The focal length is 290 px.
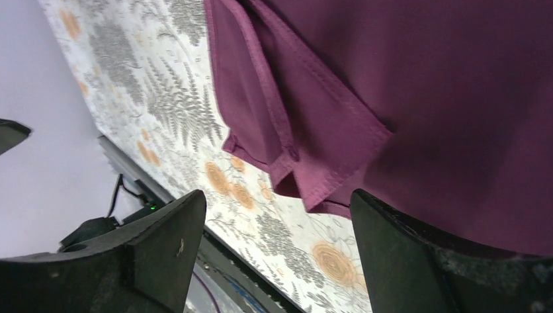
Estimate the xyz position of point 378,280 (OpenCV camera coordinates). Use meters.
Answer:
(0.038, 0.047, 0.106)

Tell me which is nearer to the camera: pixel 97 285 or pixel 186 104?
pixel 97 285

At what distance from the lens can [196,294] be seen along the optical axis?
663 millimetres

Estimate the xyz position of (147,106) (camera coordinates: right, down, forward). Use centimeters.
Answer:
(-15.9, -6.2, 35.3)

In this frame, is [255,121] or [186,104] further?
[186,104]

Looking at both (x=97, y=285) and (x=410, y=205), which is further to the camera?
(x=410, y=205)

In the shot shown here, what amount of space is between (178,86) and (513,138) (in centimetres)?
25.2

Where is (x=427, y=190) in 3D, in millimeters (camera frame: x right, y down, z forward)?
(72, 16, 134)

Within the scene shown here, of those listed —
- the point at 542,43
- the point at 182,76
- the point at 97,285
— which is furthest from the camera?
the point at 182,76

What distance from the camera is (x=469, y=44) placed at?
98mm

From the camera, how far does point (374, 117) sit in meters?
0.136

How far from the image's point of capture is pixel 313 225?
216 millimetres

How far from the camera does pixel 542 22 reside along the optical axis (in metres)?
0.084

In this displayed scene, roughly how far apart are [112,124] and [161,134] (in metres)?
0.226

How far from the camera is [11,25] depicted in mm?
511

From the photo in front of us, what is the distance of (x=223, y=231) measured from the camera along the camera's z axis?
36.1cm

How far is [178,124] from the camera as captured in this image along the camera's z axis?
0.310 meters

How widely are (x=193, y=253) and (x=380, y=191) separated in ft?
0.329

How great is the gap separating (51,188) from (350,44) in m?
0.775

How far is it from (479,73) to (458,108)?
1.5 centimetres

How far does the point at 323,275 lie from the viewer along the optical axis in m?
0.239

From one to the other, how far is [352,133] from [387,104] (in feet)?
0.075

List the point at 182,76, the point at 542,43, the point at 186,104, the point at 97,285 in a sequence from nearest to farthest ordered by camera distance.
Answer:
the point at 97,285 → the point at 542,43 → the point at 182,76 → the point at 186,104
